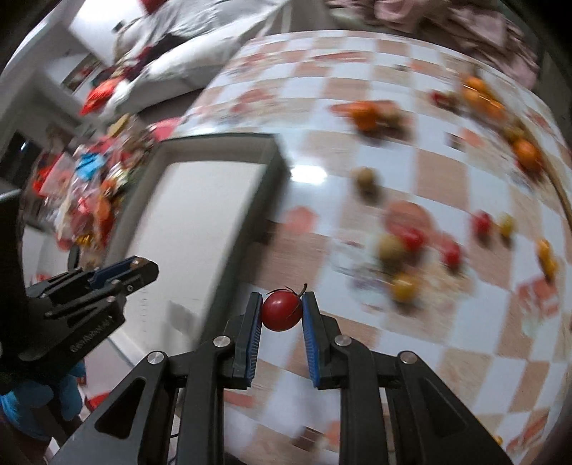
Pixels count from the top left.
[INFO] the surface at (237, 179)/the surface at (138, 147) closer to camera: the surface at (237, 179)
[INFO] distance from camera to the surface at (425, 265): 16 centimetres
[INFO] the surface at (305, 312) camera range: 10 centimetres
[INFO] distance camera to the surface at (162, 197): 28 centimetres
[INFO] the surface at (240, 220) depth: 19 centimetres
